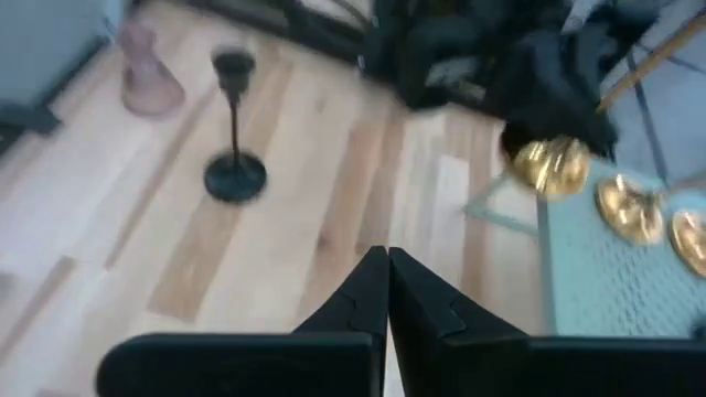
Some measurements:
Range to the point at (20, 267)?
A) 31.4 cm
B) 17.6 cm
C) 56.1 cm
A) 31.4 cm
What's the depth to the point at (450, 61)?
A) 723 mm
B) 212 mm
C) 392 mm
B) 212 mm
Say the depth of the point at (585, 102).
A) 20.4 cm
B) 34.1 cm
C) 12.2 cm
A) 20.4 cm
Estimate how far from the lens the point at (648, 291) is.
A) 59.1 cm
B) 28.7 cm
B) 28.7 cm
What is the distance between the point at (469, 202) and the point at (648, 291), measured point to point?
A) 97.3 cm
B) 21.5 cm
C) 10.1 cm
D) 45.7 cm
B) 21.5 cm
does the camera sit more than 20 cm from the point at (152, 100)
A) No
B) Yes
B) Yes
